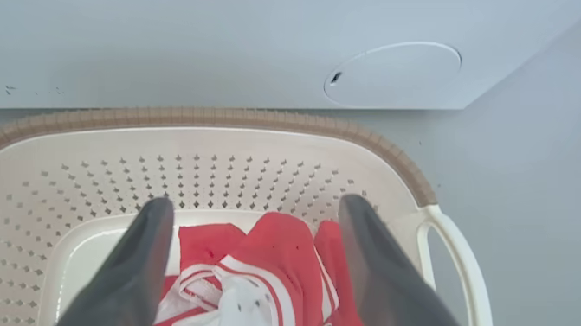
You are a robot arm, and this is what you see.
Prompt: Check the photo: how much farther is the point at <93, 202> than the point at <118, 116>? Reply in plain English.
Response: The point at <93, 202> sits 67 mm further back.

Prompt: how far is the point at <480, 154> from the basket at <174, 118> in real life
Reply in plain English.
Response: Approximately 356 mm.

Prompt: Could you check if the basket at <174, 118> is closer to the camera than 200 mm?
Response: no

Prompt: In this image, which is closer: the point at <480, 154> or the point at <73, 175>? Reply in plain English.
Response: That would be the point at <73, 175>.

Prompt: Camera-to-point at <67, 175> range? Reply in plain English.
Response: Approximately 280 mm.

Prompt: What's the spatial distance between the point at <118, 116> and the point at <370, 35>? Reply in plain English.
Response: Best guess: 175 mm.

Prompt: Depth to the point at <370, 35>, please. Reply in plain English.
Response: Roughly 300 mm from the viewpoint.

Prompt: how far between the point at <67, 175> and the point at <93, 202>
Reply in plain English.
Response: Roughly 45 mm.

